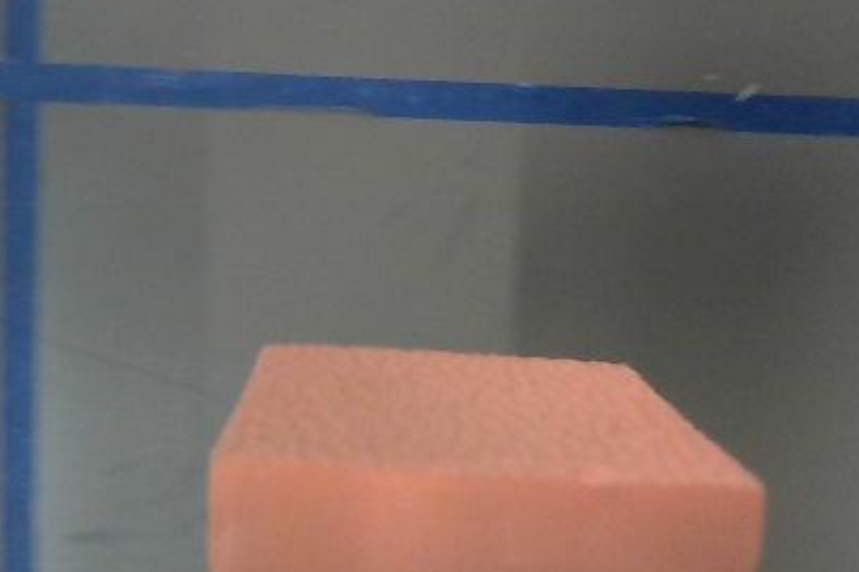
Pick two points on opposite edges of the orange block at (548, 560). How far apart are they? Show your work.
Actual size ≈ 5.8 cm
Endpoints: (211, 560), (755, 560)
Size in pixels = 755 - 211 = 544 px
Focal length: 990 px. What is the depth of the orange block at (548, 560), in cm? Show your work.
Distance = focal length × actual size / size in pixels = 990 × 5.8 / 544 = 10.6 cm
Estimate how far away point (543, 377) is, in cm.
15.1
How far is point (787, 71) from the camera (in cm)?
25.3
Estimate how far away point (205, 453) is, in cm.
25.9
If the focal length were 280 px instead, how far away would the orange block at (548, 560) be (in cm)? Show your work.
Distance = focal length × actual size / size in pixels = 280 × 5.8 / 544 = 3.0 cm
